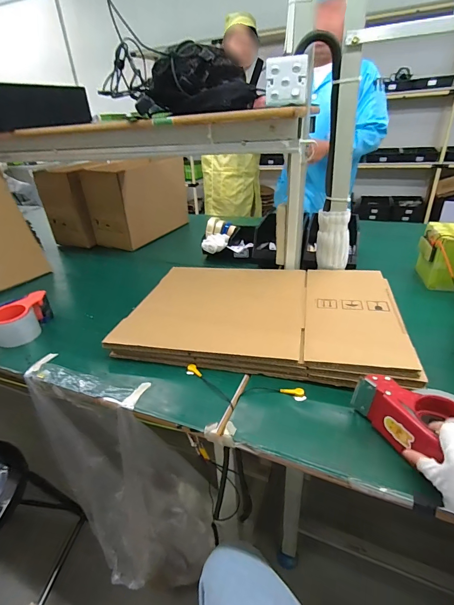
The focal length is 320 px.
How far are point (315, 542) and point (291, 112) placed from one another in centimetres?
117.3

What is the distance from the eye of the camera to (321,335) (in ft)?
2.100

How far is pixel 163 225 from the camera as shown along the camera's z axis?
1441 mm

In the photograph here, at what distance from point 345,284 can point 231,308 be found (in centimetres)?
29.5

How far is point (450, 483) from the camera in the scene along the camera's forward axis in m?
0.380

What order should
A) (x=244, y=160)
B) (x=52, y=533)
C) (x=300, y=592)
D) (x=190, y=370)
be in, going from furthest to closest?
(x=244, y=160) > (x=52, y=533) > (x=300, y=592) > (x=190, y=370)

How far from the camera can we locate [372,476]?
17.74 inches

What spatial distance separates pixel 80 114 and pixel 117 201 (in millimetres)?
331

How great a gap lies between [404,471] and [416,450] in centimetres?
4.3

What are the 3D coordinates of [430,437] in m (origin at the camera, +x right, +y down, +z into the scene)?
(0.264, 0.176, 0.418)

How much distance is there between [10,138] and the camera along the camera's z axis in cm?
98.0

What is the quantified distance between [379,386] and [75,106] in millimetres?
1315

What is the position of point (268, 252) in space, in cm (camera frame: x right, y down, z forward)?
(15.2, -18.4, 118.7)

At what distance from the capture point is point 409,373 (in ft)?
1.778

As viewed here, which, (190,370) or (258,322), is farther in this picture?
(258,322)

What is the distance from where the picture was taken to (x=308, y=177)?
1511 millimetres

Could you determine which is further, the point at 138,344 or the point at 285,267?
the point at 285,267

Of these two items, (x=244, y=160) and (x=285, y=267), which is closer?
(x=285, y=267)

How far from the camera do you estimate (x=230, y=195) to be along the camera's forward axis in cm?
195.2

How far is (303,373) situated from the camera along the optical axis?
23.22 inches

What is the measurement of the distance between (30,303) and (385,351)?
81.3 centimetres

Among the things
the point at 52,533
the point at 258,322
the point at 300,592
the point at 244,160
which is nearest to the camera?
the point at 258,322

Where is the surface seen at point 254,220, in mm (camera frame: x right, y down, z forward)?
(116, -349, 1371)
